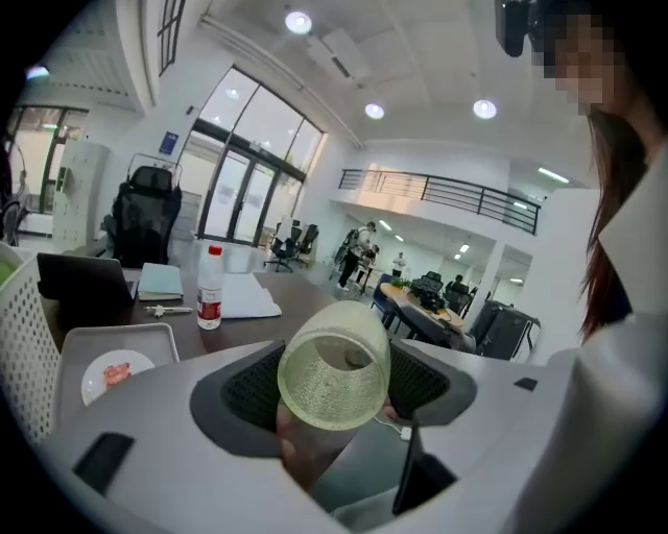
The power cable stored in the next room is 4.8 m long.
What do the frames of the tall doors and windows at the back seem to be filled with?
They seem to be filled with clear glass.
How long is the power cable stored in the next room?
The power cable stored in the next room is 4.8 m long.
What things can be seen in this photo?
There is a pale green cup-like object, a bottle, a plate on a tray, a white basket, a notebook, a dark laptop or tablet, office chairs and some people.
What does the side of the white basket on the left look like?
It is covered in a regular pattern of small holes.
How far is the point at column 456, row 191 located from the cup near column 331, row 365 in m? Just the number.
4.85
